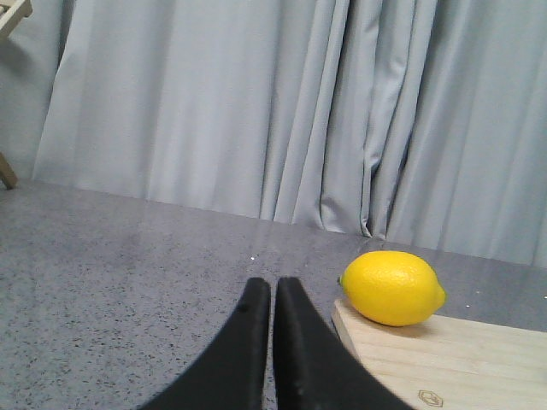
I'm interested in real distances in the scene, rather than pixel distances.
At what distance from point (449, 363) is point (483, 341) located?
7.8 cm

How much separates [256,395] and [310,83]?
2.136ft

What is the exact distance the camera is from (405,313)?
357mm

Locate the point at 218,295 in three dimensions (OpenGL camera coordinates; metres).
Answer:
(-0.055, -0.106, -0.417)

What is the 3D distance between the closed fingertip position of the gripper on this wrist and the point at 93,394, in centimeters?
19.9

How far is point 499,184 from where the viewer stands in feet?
2.544

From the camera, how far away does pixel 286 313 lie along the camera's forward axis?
9.1 centimetres

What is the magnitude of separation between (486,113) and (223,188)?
0.491 metres

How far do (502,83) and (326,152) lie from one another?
336 millimetres

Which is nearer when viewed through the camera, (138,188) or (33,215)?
(33,215)

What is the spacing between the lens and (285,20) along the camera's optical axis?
69.0 centimetres

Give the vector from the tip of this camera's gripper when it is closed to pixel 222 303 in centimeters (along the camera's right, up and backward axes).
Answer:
(-4.8, -7.7, -28.5)

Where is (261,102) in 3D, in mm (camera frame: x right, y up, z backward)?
(-20, 141, -692)

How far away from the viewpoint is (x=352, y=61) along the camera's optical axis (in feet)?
2.228

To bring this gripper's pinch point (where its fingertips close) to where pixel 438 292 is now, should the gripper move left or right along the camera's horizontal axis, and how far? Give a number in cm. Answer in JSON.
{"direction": "right", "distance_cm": 14.2}

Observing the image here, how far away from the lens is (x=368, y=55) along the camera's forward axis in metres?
0.672

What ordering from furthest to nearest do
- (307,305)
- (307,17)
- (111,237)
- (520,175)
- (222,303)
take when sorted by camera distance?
(520,175) > (307,17) > (111,237) > (222,303) > (307,305)

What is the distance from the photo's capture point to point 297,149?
2.313 feet

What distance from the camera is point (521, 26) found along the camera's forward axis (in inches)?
28.55

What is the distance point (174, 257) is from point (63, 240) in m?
0.121

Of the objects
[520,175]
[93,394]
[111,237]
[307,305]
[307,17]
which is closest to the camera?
[307,305]

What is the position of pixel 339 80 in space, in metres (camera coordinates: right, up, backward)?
(0.109, 0.177, -0.700)

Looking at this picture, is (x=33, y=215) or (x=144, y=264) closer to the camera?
(x=144, y=264)

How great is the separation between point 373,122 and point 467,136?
0.667ft

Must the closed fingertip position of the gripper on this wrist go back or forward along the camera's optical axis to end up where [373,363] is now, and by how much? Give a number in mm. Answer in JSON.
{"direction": "forward", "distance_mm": 200}

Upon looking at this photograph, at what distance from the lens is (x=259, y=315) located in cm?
9.0

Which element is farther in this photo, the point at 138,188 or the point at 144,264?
the point at 138,188
